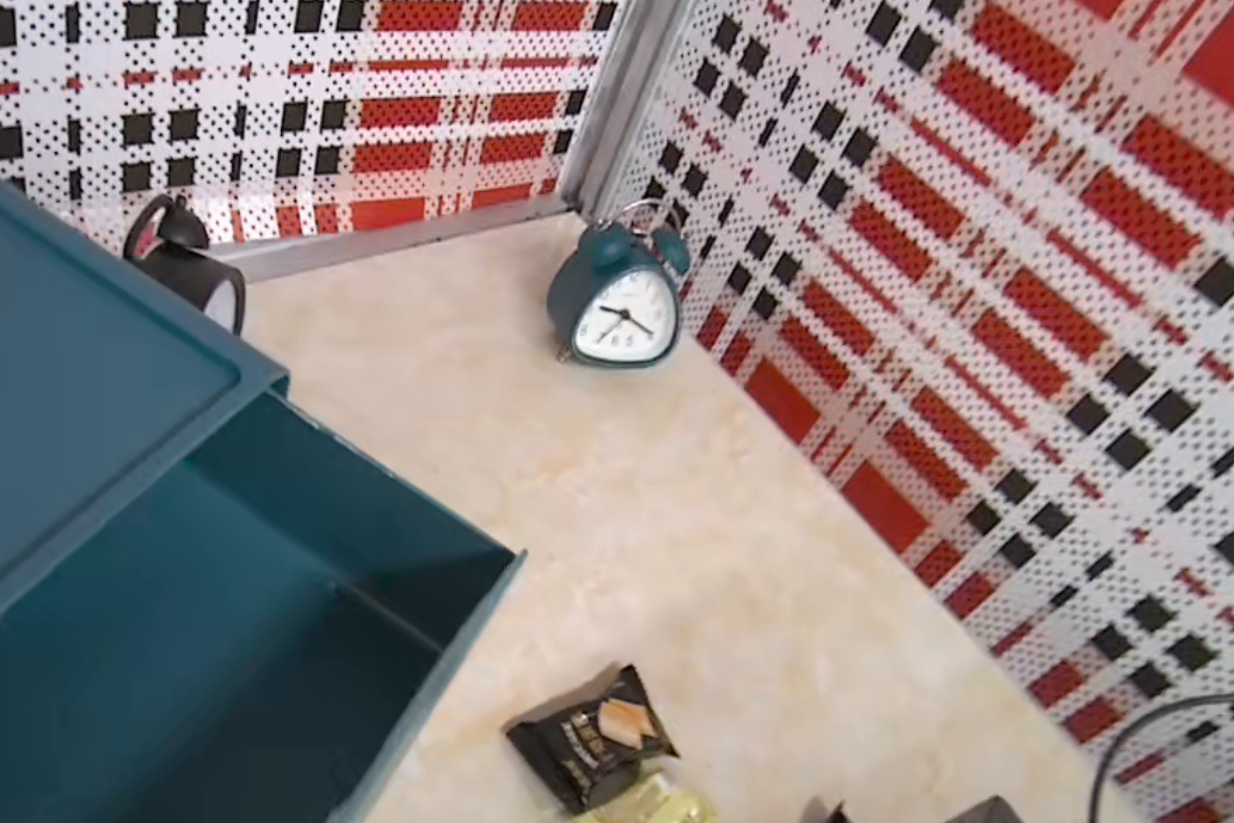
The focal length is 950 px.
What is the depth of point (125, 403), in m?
0.266
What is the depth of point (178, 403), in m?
0.271
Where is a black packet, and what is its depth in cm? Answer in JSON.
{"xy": [581, 763], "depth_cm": 47.7}
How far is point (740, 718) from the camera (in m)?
0.548
